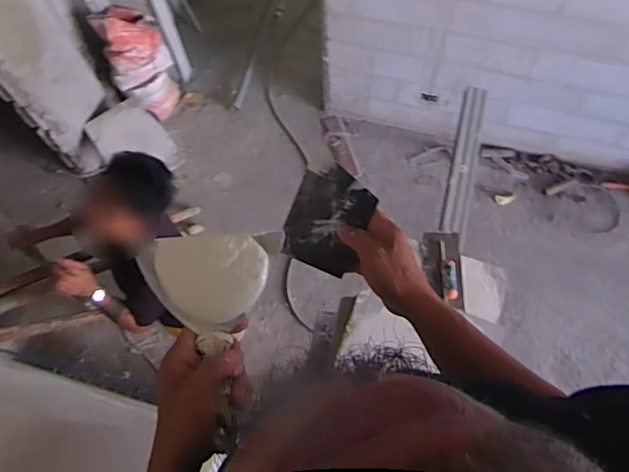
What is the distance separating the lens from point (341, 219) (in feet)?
2.089

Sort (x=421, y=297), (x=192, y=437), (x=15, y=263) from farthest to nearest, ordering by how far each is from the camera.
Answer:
(x=15, y=263) > (x=421, y=297) > (x=192, y=437)

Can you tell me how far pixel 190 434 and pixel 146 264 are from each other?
16.1 centimetres

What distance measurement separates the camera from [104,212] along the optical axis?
1.529 metres

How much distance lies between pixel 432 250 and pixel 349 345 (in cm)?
43.0

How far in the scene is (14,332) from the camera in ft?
6.157

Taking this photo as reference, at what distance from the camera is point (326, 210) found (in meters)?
0.644

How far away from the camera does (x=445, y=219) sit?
1858mm

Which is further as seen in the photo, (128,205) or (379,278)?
(128,205)

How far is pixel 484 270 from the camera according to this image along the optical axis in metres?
1.730

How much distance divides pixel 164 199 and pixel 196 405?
3.986 ft

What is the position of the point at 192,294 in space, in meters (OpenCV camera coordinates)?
(-0.116, 0.056, 0.506)

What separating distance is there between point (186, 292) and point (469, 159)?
157.7cm

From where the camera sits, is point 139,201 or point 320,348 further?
point 320,348

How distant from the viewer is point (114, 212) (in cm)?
154.4

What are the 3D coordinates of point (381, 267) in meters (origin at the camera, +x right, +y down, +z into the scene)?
(0.073, 0.034, 0.585)

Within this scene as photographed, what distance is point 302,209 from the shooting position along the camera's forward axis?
66.1 centimetres

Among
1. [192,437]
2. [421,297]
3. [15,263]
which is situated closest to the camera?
[192,437]

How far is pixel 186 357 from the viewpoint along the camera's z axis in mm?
490

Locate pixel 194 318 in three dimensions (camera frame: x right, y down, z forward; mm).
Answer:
(-114, 78, 505)

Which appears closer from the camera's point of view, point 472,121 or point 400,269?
point 400,269

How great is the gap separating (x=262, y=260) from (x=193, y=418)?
6.03 inches
